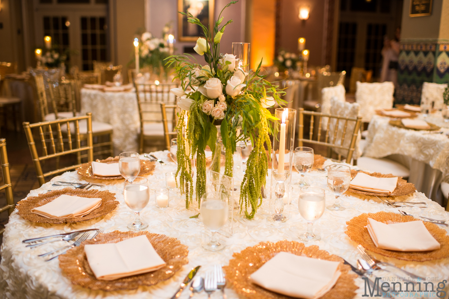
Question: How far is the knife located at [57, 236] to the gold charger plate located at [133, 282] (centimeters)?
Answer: Roughly 35 centimeters.

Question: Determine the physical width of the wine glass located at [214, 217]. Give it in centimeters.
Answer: Around 7 centimeters, I'd say.

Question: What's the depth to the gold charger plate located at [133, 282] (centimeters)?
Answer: Depth: 133 centimeters.

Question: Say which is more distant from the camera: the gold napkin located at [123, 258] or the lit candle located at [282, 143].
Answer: Looks like the lit candle.

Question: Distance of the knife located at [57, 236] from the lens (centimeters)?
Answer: Roughly 156 centimeters from the viewpoint.

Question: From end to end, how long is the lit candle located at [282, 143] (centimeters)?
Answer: Probably 21 centimeters.

